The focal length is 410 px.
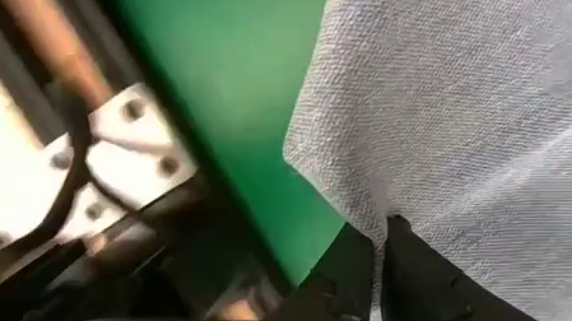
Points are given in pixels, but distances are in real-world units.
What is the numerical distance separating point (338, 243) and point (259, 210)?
0.136 meters

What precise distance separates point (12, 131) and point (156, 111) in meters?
0.089

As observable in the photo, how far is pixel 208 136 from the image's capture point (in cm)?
21.5

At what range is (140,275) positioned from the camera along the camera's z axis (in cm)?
15.8

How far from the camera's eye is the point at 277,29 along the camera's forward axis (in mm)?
189

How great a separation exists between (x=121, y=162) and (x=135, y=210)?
1.00 inches

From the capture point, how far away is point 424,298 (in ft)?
0.204

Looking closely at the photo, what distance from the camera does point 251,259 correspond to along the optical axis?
20.2 centimetres

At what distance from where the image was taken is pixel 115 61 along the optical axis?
199 mm

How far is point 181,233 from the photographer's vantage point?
18.8 cm

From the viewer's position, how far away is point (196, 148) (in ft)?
0.693

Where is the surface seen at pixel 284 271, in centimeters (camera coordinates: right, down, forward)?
(0.0, 6.1, 22.5)

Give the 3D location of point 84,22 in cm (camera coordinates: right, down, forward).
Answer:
(-9.2, -6.3, 19.8)

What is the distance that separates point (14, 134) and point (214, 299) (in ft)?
0.477

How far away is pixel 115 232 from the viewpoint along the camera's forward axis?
0.725ft

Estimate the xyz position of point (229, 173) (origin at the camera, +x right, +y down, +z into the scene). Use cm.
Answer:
(-2.9, 0.7, 21.7)

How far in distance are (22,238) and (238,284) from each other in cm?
14.0

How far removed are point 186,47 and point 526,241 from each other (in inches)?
6.87
